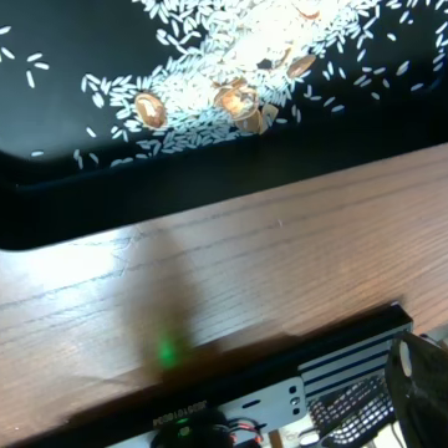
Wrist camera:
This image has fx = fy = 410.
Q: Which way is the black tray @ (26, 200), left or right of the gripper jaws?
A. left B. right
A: A. left
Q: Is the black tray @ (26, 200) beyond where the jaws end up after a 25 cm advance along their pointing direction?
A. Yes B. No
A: B. No
